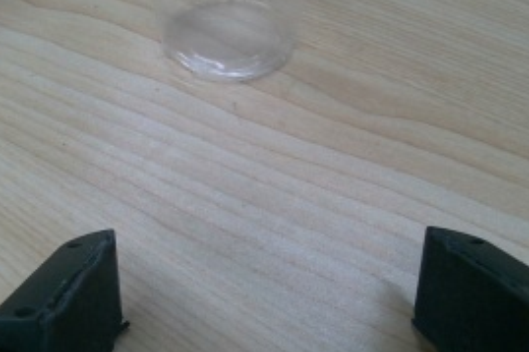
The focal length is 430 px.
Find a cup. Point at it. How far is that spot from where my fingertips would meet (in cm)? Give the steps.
Where the fingertips would meet: at (265, 248), depth ≈ 11.2 cm
Cup: at (227, 26), depth ≈ 14.4 cm
Ahead = object depth − fingertip depth = 14.4 − 11.2 = 3.2 cm
Right of the fingertips ≈ -1.0 cm
Down from the fingertips ≈ -7.3 cm
Distance = √(ahead² + right² + down²) = √(3.2² + (-1.0)² + (-7.3)²) = 8.0 cm
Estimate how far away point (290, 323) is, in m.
0.103
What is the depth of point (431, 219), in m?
0.117
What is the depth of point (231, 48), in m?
0.147
